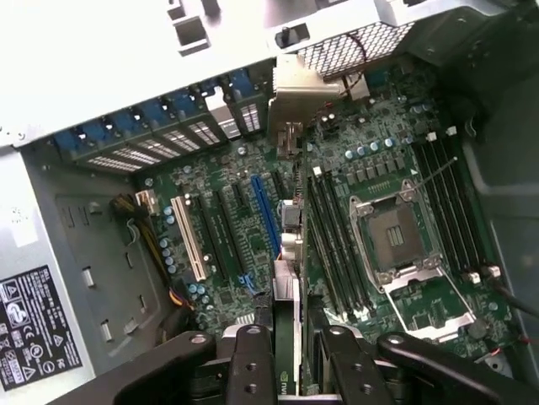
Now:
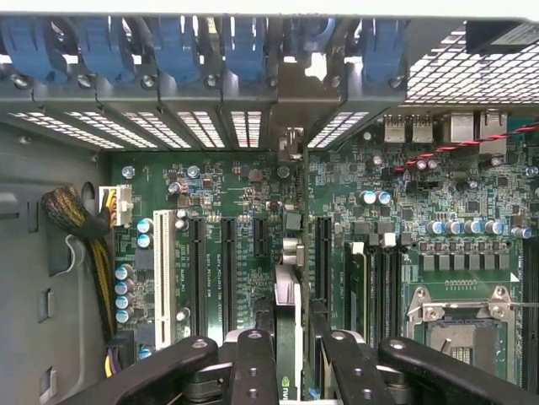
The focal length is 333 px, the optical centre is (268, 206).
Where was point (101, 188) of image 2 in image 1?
[136, 194]
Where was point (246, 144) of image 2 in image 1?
[212, 142]
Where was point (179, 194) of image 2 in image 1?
[183, 185]
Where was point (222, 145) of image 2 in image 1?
[199, 147]
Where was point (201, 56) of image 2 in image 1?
[164, 106]
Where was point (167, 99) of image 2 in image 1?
[155, 130]
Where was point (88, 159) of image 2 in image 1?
[123, 181]
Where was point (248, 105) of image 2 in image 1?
[193, 120]
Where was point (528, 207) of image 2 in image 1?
[408, 123]
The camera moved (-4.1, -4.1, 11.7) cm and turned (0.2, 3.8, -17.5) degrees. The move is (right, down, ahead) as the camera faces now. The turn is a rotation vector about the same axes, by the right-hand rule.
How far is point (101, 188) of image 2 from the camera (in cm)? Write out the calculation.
Match in image 1: (136, 194)
Lens distortion: small
Without the rotation = (136, 194) rotated by (-0.2, -3.8, 17.5) degrees = (120, 151)
Shift in y = 151 − 188 = -37 px
Pixels from centre = 151 − 206 = -55 px
Depth = (focal length × move down − pixels from centre × move ahead) / shift = (333 × (-4.1) − (-55) × 11.7) / (-37) = (-1365.3 − (-643.5)) / (-37) = -721.8 / (-37) = 19.5 cm
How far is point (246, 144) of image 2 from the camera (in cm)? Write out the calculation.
Match in image 1: (212, 142)
Lens distortion: small
Without the rotation = (212, 142) rotated by (-0.2, -3.8, 17.5) degrees = (211, 125)
Shift in x = 211 − 246 = -35 px
Pixels from centre = 211 − 268 = -57 px
Depth = (focal length × move right − pixels from centre × move ahead) / shift = (333 × (-4.1) − (-57) × 11.7) / (-35) = (-1365.3 − (-666.9)) / (-35) = -698.4 / (-35) = 20.0 cm
